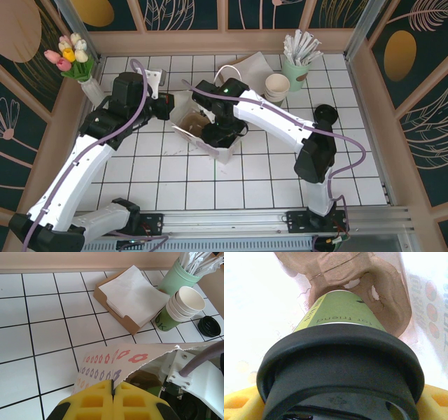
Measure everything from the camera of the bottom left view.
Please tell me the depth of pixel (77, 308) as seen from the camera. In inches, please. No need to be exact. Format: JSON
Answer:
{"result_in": 18}
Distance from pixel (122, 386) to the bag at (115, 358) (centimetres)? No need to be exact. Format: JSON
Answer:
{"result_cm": 4}
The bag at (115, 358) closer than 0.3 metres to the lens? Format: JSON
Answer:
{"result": true}
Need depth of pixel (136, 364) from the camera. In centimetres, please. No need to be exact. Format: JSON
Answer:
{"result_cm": 9}
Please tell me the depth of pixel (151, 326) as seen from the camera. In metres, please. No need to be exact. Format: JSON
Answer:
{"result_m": 0.51}
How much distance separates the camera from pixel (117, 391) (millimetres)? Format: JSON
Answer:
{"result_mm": 75}
